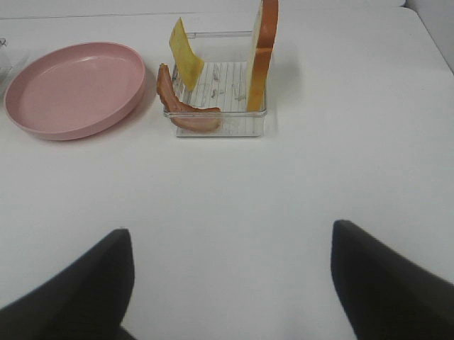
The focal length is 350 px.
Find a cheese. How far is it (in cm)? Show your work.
Pixel: (185, 61)
Endpoints: (173, 28), (197, 82)
Apparent span = √((197 - 173)² + (82 - 28)²) = 59 px
Actual span ≈ 8.9 cm
Depth = focal length × actual span / apparent span = 350 × 8.9 / 59 = 52.8 cm
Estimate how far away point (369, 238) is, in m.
0.10
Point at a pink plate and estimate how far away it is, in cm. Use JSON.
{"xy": [71, 89], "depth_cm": 54.8}
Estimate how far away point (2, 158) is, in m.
0.47
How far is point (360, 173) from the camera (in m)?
0.43
